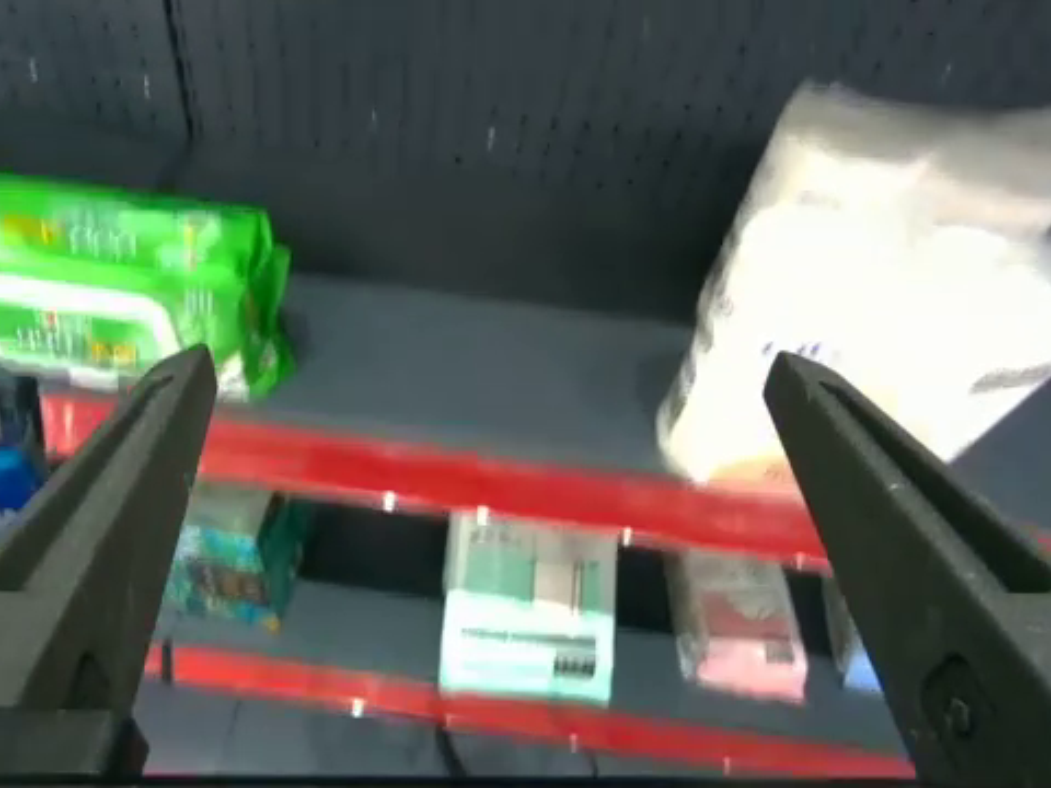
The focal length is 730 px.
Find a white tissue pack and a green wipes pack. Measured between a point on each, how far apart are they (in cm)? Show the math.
White tissue pack: pixel (881, 285), depth ≈ 30.6 cm
Green wipes pack: pixel (82, 276), depth ≈ 36.4 cm
Gap across the image ≈ 36.8 cm
Depth gap = 36.4 − 30.6 = 5.8 cm
Total distance = √(gap across the image² + depth gap²) = √(36.8² + 5.8²) = 37.3 cm
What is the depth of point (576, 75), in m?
0.552
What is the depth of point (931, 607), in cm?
8.5
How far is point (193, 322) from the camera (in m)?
0.382
